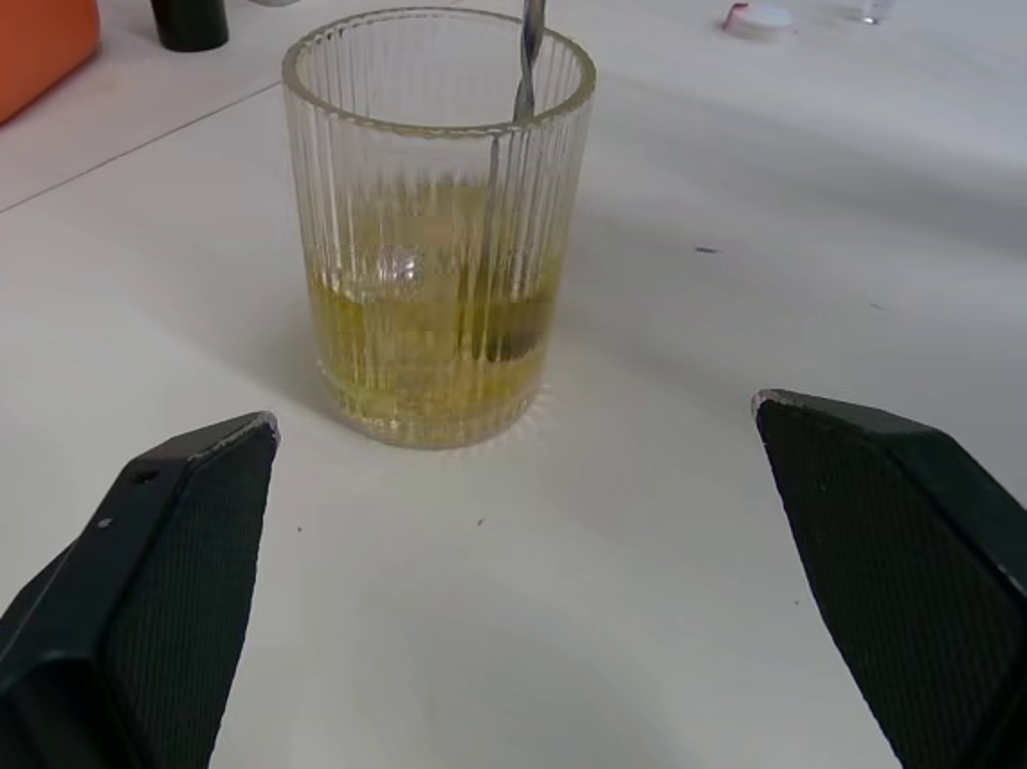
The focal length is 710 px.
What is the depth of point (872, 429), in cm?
7.9
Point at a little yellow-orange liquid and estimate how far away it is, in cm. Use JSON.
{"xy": [435, 323], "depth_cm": 16.4}
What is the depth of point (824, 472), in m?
0.09
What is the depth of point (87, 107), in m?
0.34
